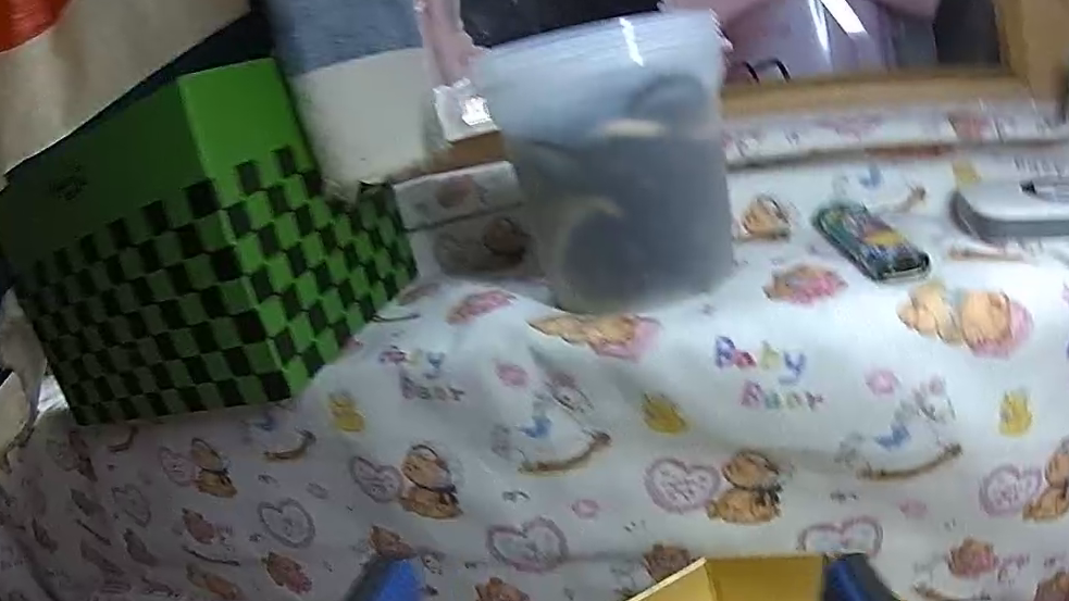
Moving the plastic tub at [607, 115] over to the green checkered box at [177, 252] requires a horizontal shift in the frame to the left.
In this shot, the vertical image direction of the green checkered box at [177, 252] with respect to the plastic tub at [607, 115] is down.
